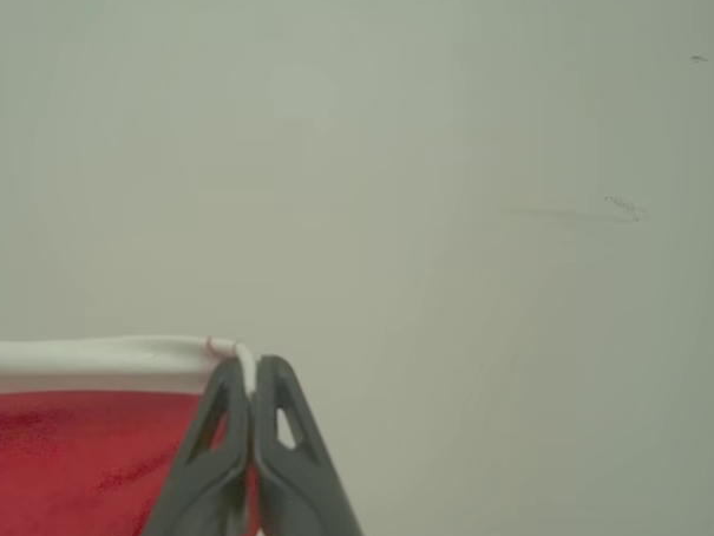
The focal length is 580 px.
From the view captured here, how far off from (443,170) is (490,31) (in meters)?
0.111

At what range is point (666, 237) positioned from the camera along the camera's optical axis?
45.3 centimetres

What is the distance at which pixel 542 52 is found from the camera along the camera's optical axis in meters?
0.482

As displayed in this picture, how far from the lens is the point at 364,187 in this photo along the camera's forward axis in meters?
0.464

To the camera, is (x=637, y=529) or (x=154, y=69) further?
(x=154, y=69)

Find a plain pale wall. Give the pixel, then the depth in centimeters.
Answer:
(464, 126), 46.8 centimeters

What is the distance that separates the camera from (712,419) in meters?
0.423

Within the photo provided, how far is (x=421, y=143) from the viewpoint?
18.38 inches

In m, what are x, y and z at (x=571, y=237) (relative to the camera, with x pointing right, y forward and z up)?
(0.153, 0.453, 0.020)

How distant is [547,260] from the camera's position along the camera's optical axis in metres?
0.449

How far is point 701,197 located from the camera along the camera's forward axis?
0.460m

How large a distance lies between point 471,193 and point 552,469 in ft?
0.690

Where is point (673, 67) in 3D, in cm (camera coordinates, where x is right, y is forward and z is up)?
(22.9, 48.4, 14.3)

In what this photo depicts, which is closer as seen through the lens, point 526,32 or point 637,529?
point 637,529

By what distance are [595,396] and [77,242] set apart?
16.60 inches

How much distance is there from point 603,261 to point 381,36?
0.237m

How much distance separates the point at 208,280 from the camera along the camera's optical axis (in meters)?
0.468
